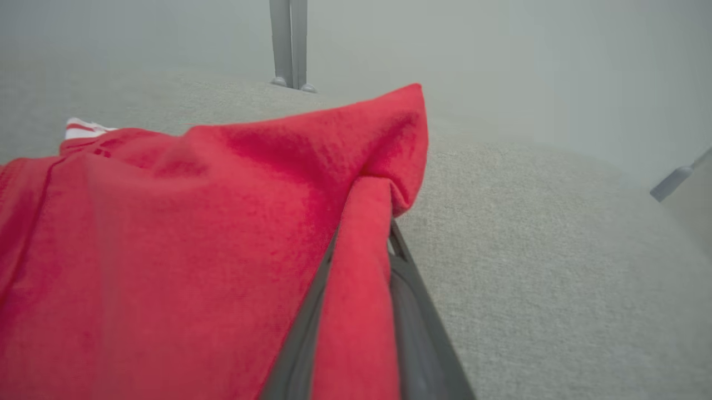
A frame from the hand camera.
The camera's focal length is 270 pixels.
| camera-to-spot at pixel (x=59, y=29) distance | 61.5 centimetres |
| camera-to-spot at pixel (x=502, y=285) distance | 16.3 centimetres |
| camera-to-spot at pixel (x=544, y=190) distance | 24.3 centimetres |
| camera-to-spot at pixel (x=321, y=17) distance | 52.5 centimetres |
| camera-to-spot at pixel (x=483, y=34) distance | 50.3 centimetres |
